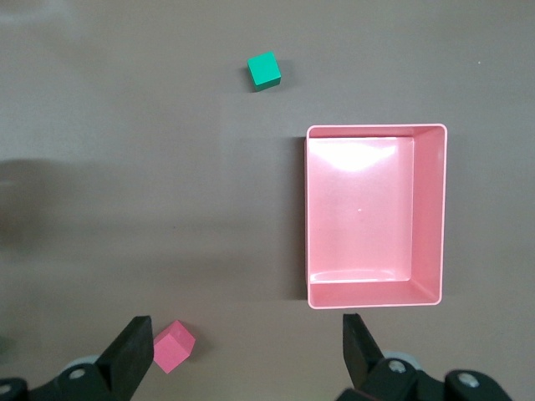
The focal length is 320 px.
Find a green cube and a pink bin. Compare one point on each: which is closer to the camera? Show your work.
Green cube: at (264, 71), depth ~ 59.0 cm
Pink bin: at (376, 177), depth ~ 65.4 cm
Depths: 59.0 < 65.4
Closer to the camera: green cube
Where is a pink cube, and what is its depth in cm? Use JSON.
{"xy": [173, 342], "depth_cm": 60.8}
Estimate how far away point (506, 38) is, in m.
0.628
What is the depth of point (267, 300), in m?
0.674
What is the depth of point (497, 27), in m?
0.626
